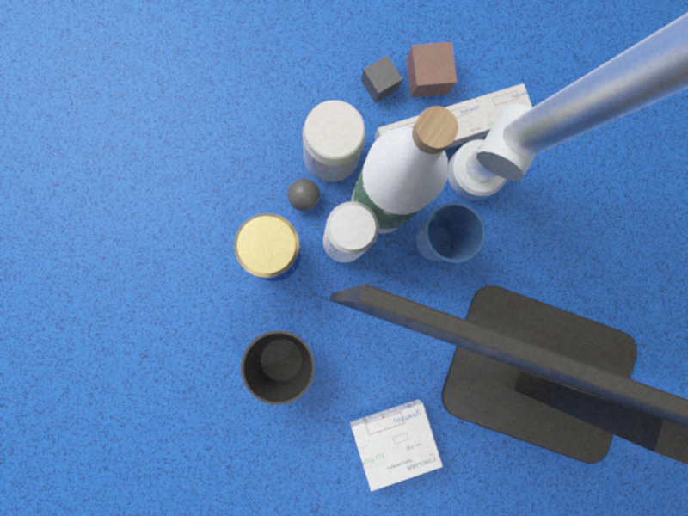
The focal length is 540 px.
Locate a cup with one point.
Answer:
[451, 234]

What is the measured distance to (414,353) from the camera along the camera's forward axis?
2.181 feet

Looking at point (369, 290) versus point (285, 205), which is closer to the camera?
point (369, 290)

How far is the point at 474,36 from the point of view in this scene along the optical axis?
0.702 meters

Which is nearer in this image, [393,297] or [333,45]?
[393,297]

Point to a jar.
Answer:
(333, 140)

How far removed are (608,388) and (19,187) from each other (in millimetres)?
675

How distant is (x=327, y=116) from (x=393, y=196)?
0.486ft

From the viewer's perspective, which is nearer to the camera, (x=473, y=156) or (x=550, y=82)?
(x=473, y=156)

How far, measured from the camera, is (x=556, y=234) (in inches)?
27.10

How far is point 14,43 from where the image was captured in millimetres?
664

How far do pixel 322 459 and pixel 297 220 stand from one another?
11.53 inches

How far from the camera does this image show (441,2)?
70.3cm

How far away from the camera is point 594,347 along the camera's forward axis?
0.670 meters

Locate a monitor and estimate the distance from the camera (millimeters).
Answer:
(505, 385), 659 millimeters

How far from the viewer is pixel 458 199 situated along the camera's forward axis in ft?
2.243

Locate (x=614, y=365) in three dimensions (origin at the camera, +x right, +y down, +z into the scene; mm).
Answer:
(338, 135, 669)

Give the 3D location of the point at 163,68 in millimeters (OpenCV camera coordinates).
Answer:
(-226, -238, 673)

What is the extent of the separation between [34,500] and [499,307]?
1.957ft

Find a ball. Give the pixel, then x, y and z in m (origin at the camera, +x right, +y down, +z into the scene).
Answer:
(304, 194), at (-0.047, -0.074, 0.632)

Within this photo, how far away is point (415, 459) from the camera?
627 millimetres
